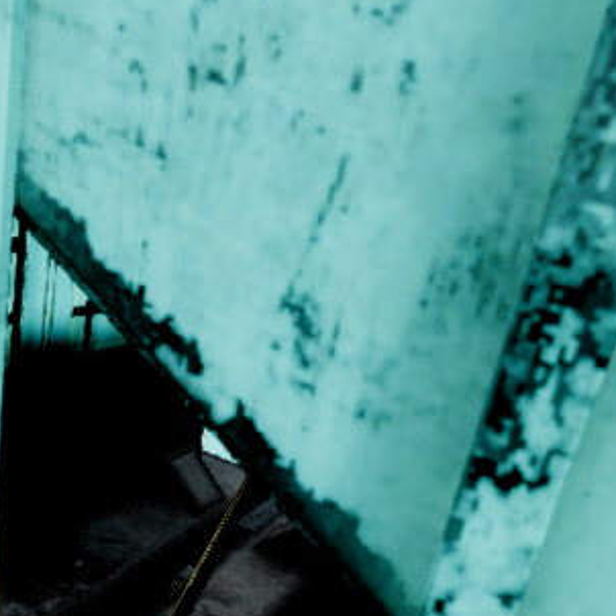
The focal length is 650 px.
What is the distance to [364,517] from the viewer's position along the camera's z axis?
60 cm

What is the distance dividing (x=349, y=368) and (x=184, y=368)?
18 cm

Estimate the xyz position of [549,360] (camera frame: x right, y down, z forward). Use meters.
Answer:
(0.19, 0.04, 0.48)

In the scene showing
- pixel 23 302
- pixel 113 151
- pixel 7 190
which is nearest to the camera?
pixel 113 151

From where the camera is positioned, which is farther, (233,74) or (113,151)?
(113,151)

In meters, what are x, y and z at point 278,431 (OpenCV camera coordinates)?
(-0.03, 0.12, 0.63)

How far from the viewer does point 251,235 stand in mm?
630

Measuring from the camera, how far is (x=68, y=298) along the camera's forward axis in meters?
2.82

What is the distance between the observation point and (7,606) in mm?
2477

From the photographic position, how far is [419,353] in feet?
1.87

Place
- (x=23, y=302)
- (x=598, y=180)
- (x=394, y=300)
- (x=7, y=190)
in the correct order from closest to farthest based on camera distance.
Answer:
1. (x=598, y=180)
2. (x=394, y=300)
3. (x=7, y=190)
4. (x=23, y=302)

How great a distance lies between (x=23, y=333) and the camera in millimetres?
2647

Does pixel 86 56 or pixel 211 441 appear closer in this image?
pixel 86 56

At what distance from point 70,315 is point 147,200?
233cm

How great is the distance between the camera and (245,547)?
3188 millimetres

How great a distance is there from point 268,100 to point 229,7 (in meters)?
0.08

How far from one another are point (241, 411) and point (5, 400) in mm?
2302

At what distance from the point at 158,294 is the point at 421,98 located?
312 mm

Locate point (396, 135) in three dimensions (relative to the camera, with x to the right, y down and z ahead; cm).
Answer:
(8, -14, 57)

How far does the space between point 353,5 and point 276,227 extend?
0.62 feet

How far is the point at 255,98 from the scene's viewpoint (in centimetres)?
62

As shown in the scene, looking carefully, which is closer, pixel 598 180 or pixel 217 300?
pixel 598 180

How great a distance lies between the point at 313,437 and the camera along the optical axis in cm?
62
